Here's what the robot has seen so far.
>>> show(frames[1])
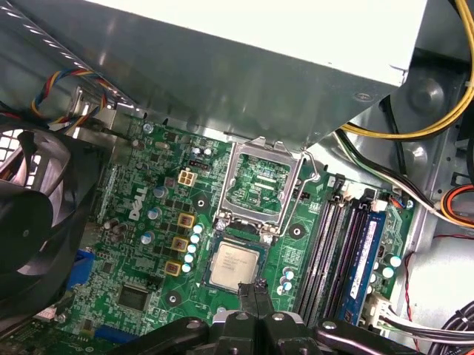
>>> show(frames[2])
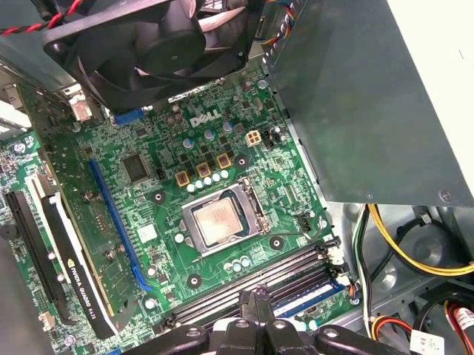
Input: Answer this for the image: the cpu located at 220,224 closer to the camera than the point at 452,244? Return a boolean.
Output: True
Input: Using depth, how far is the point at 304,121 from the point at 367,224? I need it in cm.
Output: 11.3
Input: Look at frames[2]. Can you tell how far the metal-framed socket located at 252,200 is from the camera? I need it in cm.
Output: 24.3
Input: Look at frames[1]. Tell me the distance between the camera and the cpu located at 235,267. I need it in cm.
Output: 21.5
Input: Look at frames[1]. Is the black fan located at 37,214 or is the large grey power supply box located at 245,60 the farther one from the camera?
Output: black fan
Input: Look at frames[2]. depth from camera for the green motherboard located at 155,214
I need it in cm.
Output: 24.1
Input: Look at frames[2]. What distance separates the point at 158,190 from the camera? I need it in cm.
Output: 24.2
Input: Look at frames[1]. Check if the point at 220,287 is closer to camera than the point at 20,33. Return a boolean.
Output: False
